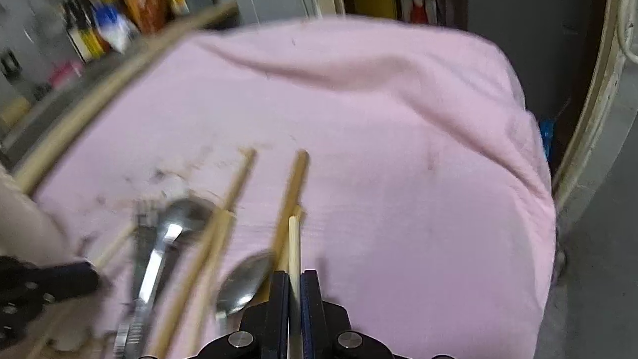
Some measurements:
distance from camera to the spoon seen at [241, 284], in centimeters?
15.6 centimeters or so.
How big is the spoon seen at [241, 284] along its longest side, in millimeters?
Looks like 46 millimeters.
